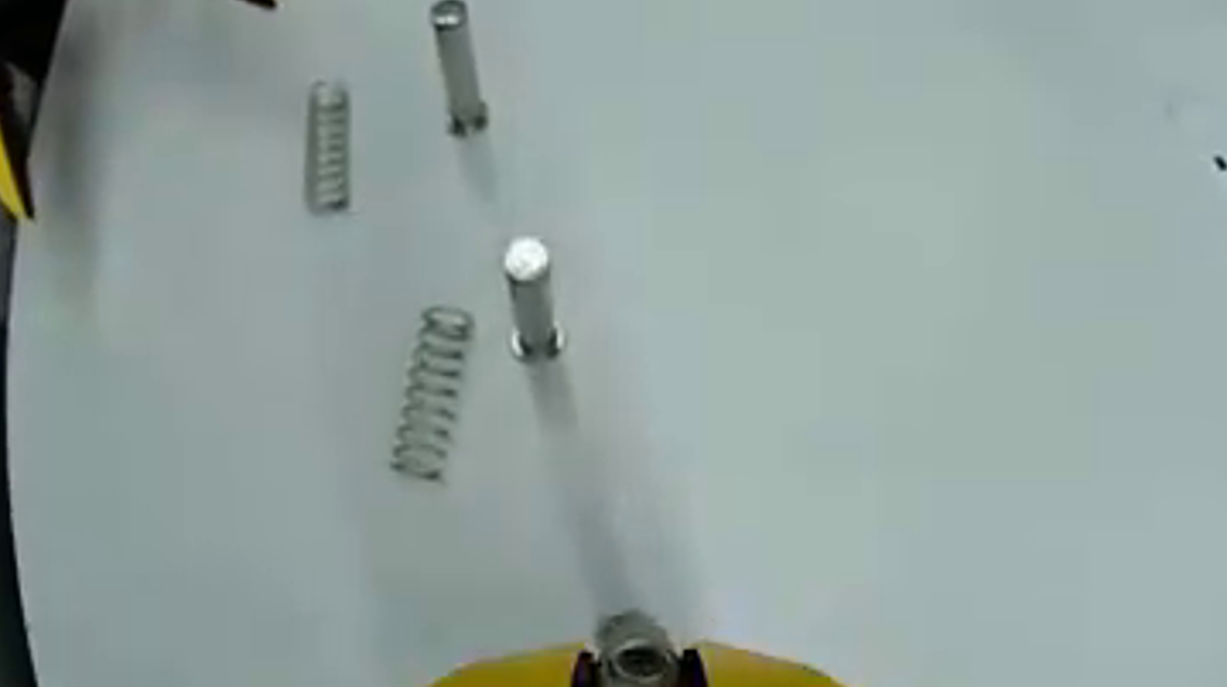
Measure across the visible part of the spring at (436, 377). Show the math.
True size ≈ 5.6 cm
Edges: (415, 478), (451, 307)
Apparent size = √((451 - 415)² + (478 - 307)²) = 175 px
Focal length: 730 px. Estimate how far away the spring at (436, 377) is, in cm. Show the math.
Depth = focal length × true size / apparent size = 730 × 5.6 / 175 = 23.4 cm
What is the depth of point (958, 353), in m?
0.235
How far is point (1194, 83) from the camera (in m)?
0.310
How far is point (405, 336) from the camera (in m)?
0.227
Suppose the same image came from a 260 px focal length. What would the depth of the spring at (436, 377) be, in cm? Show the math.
Depth = focal length × true size / apparent size = 260 × 5.6 / 175 = 8.3 cm
